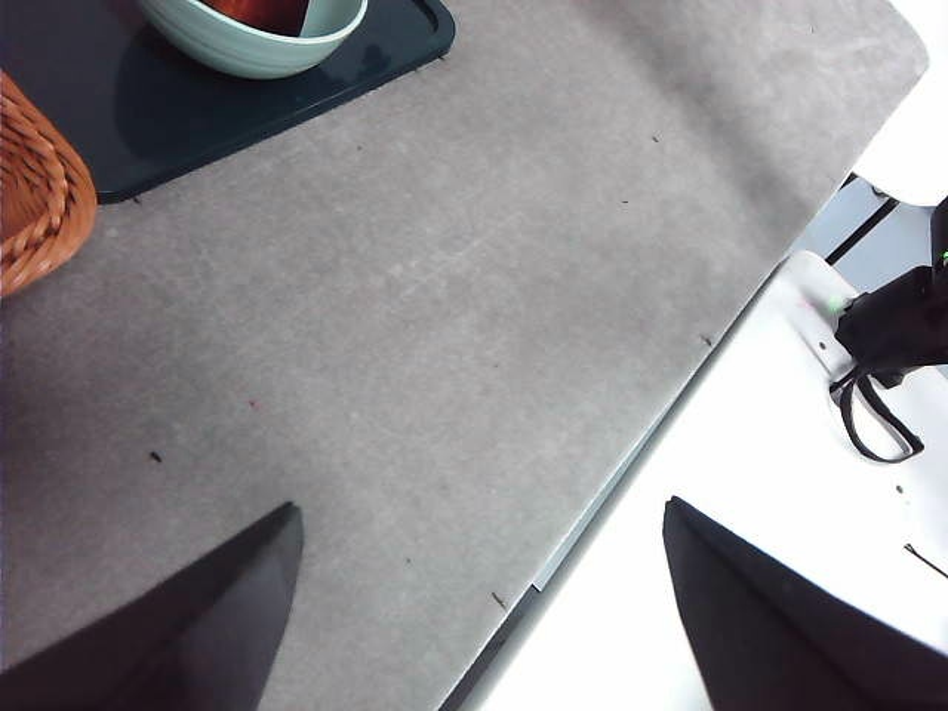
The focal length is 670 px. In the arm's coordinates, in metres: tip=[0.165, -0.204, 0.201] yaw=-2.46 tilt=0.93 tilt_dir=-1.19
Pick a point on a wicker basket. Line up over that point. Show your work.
Wicker basket: at (48, 191)
Where the gripper would land: (325, 640)
Gap right in the image ≈ -0.122 m
Gap up in the image ≈ 0.132 m
Image right, in the arm's axes = (cos(yaw), sin(yaw)) = (cos(-2.46), sin(-2.46)) = (-0.777, -0.630)
Image up, in the arm's axes = (-sin(yaw), cos(yaw)) = (0.630, -0.777)
Move = gap right · image right + gap up · image up = -0.122 · (-0.777, -0.630) + 0.132 · (0.630, -0.777) = (0.178, -0.026) m
Goal = tip + move = (0.165, -0.204) + (0.178, -0.026) = (0.343, -0.230) m
Distance to move = √(0.178² + (-0.026)²) = 0.180 m
Lined up before the move (within 0.02 m)? 0.180 ≥ 0.02, so no
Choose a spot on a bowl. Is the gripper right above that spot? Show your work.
Bowl: at (222, 43)
Where the gripper would land: (325, 640)
Gap right in the image ≈ -0.083 m
Gap up in the image ≈ 0.240 m
Image right, in the arm's axes = (cos(yaw), sin(yaw)) = (cos(-2.46), sin(-2.46)) = (-0.777, -0.630)
Image up, in the arm's axes = (-sin(yaw), cos(yaw)) = (0.630, -0.777)
Move = gap right · image right + gap up · image up = -0.083 · (-0.777, -0.630) + 0.240 · (0.630, -0.777) = (0.216, -0.134) m
Goal = tip + move = (0.165, -0.204) + (0.216, -0.134) = (0.381, -0.338) m
Distance to move = √(0.216² + (-0.134)²) = 0.254 m
Lined up (within 0.02 m)? 0.254 ≥ 0.02, so no
